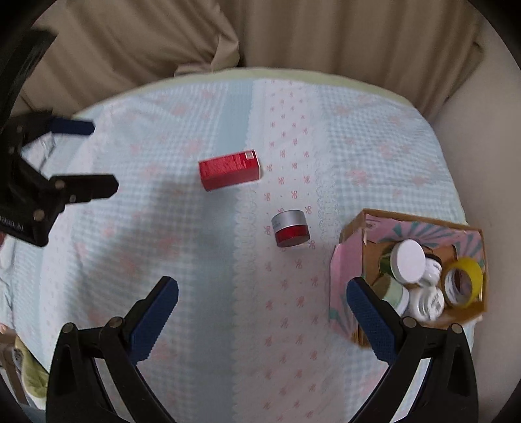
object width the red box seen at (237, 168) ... 5 centimeters.
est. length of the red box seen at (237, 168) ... 10 centimeters.
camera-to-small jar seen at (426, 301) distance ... 18 centimeters.
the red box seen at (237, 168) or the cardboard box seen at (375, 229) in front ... The cardboard box.
